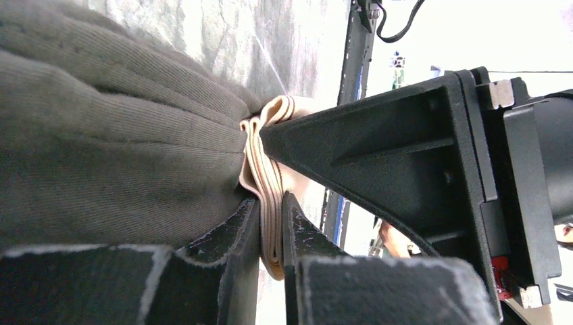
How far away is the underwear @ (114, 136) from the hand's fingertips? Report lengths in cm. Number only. 9.1
